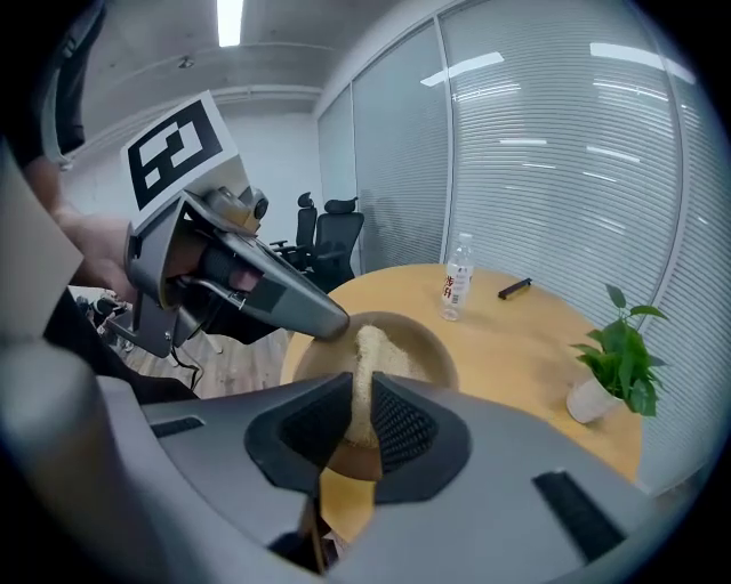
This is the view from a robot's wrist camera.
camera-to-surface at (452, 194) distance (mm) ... 860
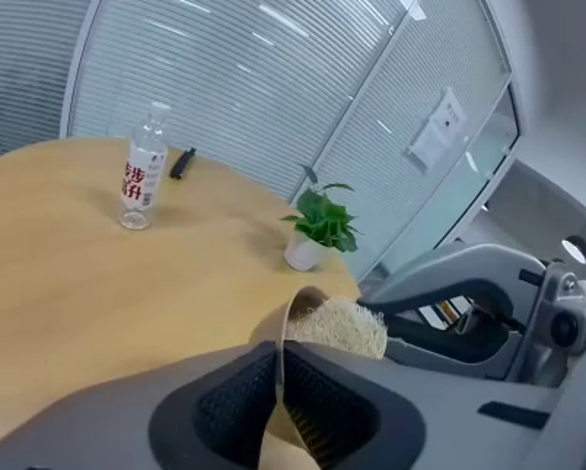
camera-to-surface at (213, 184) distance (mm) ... 675
